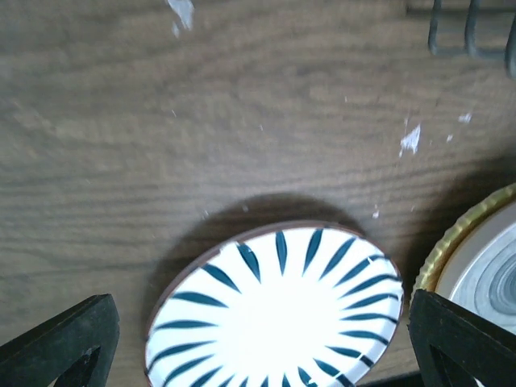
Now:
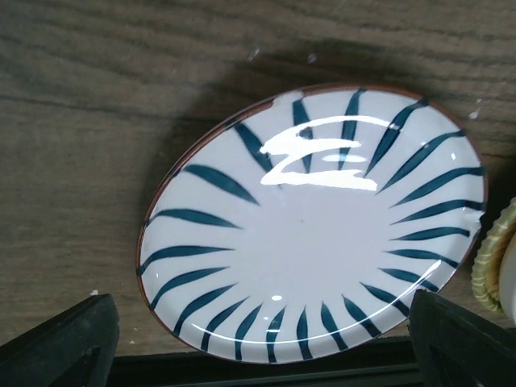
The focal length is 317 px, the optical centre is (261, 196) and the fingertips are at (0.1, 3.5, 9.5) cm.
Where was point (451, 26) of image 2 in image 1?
[338, 169]
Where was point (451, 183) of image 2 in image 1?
[371, 265]
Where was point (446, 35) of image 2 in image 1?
[336, 175]
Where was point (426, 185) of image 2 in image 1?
[354, 269]
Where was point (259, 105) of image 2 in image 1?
[211, 254]
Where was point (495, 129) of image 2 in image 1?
[396, 220]
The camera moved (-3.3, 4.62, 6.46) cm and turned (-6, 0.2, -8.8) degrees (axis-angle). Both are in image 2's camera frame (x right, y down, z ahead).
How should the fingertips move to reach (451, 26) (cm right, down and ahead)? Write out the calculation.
Match in image 1: (338, 169)
Lens distortion: small
Without the rotation = (338, 169) rotated by (6, -0.2, 8.8) degrees = (344, 148)
Parallax in y = 148 - 26 = 122 px
Pixels from centre = 148 - 196 = -48 px
Depth = (focal length * move down - pixels from centre * move ahead) / parallax = (317 * 4.62 - (-48) * 6.46) / 122 = (1464.54 - (-310.08)) / 122 = 1774.62 / 122 = 14.5 cm
Right of the camera ~ 8.9 cm
Down from the camera ~ -7.9 cm
From the fingertips = (right, down, depth) - fingertips = (8.9, -7.9, 14.5) - (0.1, 3.5, 9.5) = (8.8, -11.4, 5.0) cm
Would the fingertips close on that exact spot? no
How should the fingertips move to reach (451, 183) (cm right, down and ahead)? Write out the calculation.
Match in image 1: (371, 265)
Lens distortion: small
Without the rotation = (371, 265) rotated by (6, -0.2, 8.8) degrees = (359, 246)
Parallax in x = 359 - 451 = -92 px
Pixels from centre = 359 - 261 = 98 px
Depth = (focal length * move right - pixels from centre * move ahead) / parallax = (317 * (-3.3) - 98 * 6.46) / (-92) = (-1046.1 - 633.08) / (-92) = -1679.18 / (-92) = 18.3 cm
Right of the camera = (x - centre x) * depth / focal length = (451 - 261) * 18.3 / 317 = 11.0 cm
Down from the camera = (y - centre y) * depth / focal length = (183 - 196) * 18.3 / 317 = -0.8 cm
From the fingertips = (right, down, depth) - fingertips = (11.0, -0.8, 18.3) - (0.1, 3.5, 9.5) = (10.9, -4.3, 8.8) cm
Would the fingertips close on that exact spot? no
